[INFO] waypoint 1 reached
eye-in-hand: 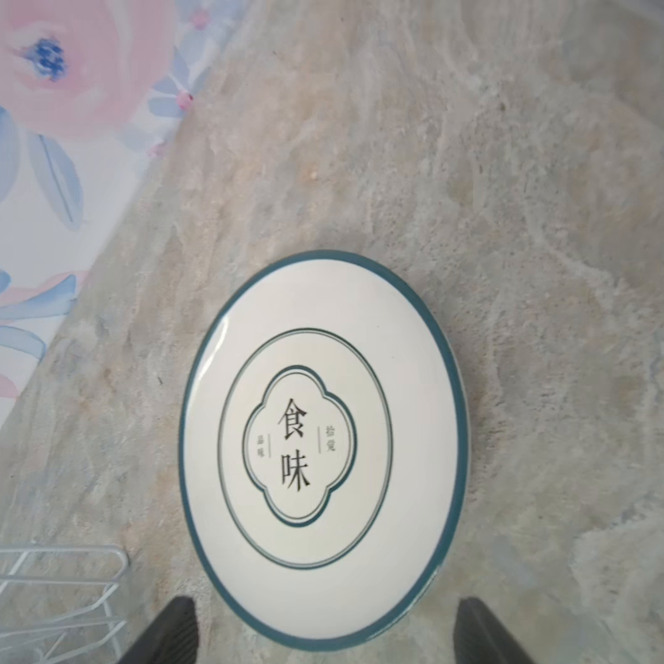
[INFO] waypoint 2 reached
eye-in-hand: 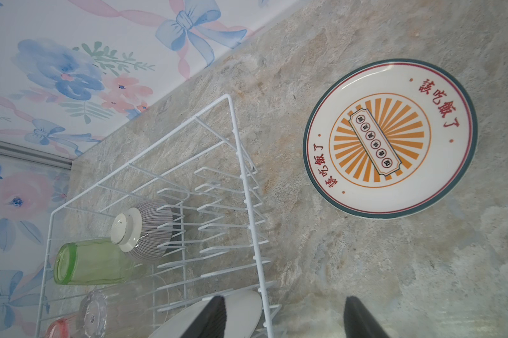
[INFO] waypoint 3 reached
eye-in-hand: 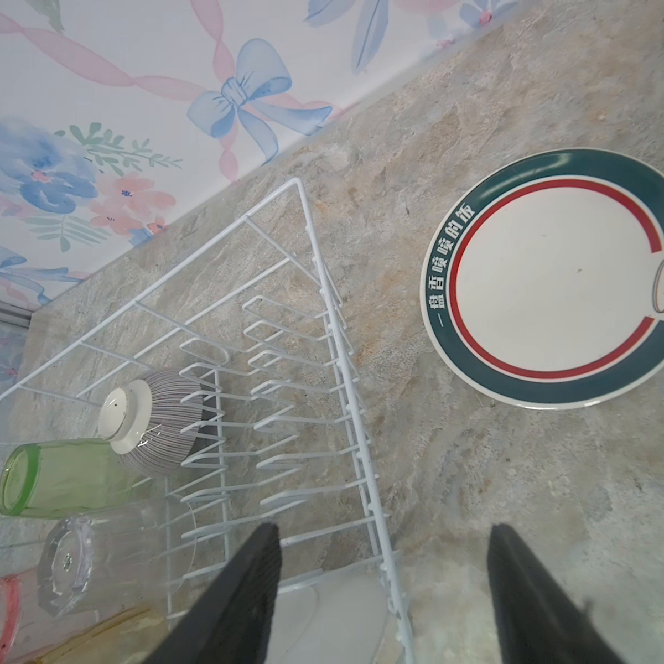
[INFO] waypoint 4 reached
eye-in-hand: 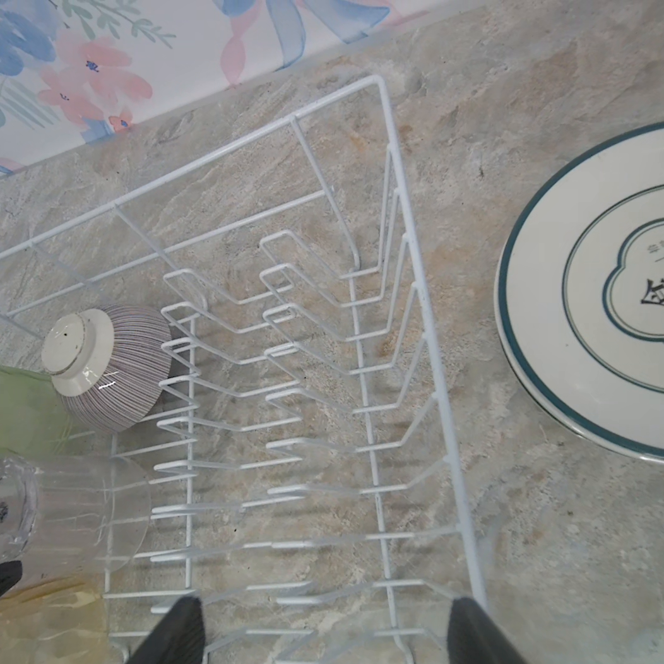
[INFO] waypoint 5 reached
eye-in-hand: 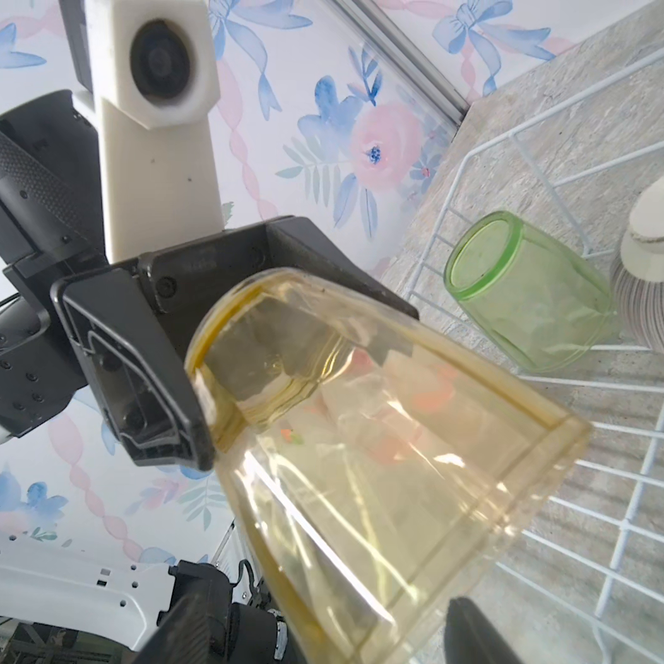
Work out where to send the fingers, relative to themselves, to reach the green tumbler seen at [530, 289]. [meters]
Right 0.135 m, then up 0.013 m, then forward 0.203 m

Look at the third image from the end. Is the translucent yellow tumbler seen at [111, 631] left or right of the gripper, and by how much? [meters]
Left 0.235 m

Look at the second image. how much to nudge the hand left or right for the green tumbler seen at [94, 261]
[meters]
Left 0.317 m

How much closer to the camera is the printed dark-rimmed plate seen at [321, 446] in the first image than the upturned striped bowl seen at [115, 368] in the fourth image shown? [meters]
0.107 m

